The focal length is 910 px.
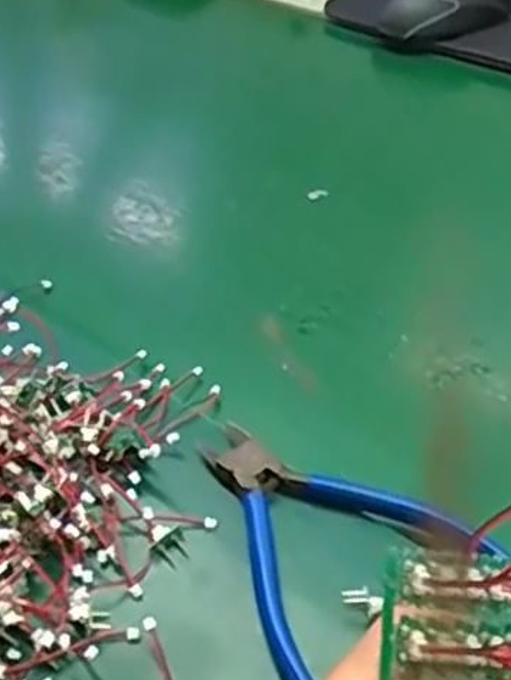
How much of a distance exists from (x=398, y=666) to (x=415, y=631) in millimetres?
11

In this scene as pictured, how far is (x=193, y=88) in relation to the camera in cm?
109.4

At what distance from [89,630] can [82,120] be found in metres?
0.905

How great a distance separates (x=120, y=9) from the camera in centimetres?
103.6

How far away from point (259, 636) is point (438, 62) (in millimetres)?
527

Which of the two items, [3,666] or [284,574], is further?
[284,574]

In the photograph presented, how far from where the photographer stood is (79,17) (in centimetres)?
105.7

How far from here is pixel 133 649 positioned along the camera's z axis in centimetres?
34.2

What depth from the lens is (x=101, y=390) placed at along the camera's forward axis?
0.420 meters

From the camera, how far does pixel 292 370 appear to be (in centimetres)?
46.0

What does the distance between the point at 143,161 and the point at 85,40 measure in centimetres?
16.2

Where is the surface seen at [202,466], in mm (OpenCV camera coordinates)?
(-24, 56, 402)

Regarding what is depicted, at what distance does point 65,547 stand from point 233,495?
7.5cm

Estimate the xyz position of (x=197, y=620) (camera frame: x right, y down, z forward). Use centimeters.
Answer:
(-2.2, 10.8, 34.9)

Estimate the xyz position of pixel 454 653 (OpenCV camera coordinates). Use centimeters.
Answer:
(5.4, 8.5, 25.0)

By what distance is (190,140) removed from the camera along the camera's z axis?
1128 millimetres

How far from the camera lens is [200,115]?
1.106 meters

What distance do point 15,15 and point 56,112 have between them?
126 millimetres

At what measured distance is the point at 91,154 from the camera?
3.815ft
